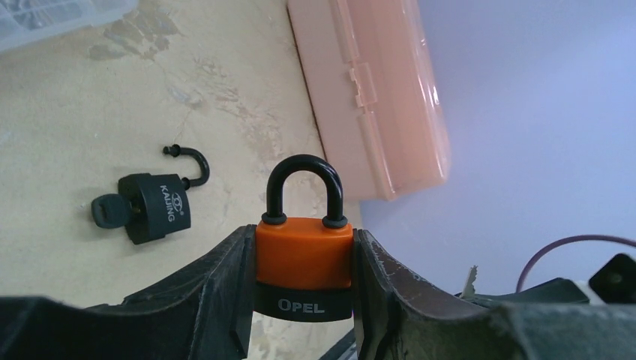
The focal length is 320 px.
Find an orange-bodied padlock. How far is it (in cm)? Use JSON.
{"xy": [303, 245], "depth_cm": 13.0}
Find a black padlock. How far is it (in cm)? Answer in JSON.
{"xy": [148, 208], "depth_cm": 25.5}
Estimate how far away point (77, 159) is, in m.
0.24
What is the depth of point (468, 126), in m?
0.70
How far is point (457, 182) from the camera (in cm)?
70.8
